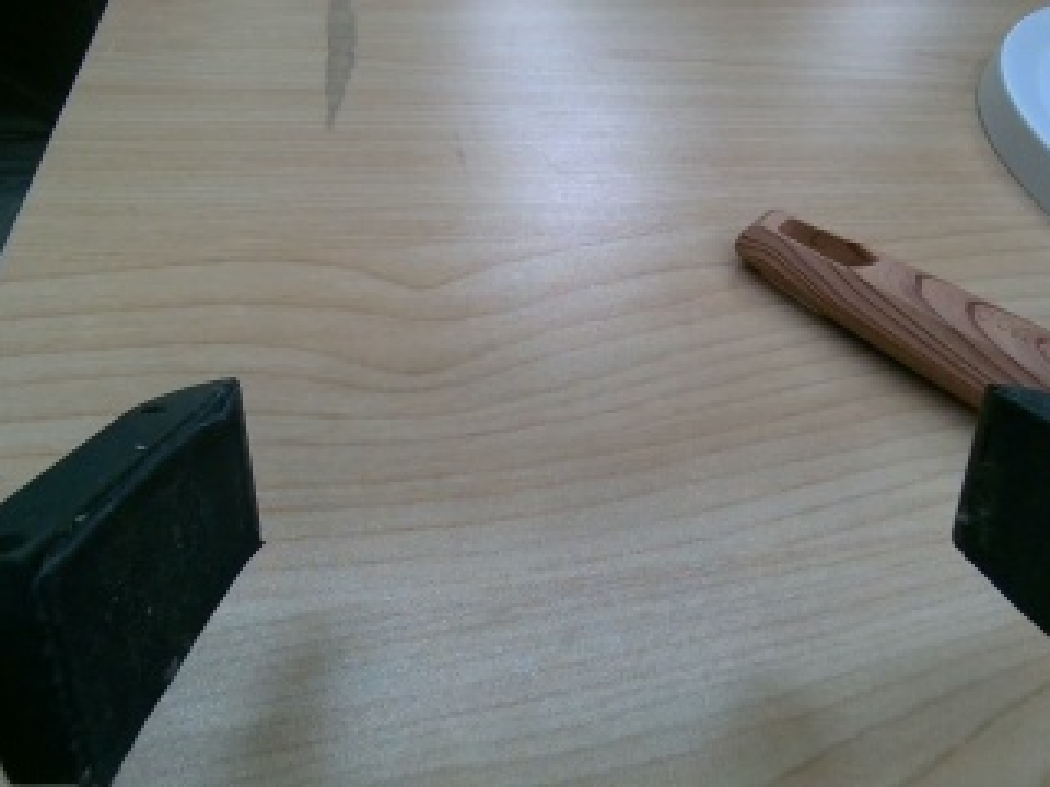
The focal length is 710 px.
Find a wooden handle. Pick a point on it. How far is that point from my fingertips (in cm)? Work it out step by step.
Where the fingertips would meet: pixel (596, 434), depth ≈ 11.2 cm
Wooden handle: pixel (949, 336), depth ≈ 14.2 cm
Ahead = object depth - fingertip depth = 14.2 - 11.2 = 3.0 cm
Right of the fingertips ≈ 7.4 cm
Down from the fingertips ≈ -1.8 cm
Distance = sqrt(ahead^2 + right^2 + down^2) = sqrt(3.0^2 + 7.4^2 + (-1.8)^2) = 8.2 cm
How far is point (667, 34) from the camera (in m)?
0.244
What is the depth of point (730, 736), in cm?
10.4
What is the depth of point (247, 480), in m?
0.086
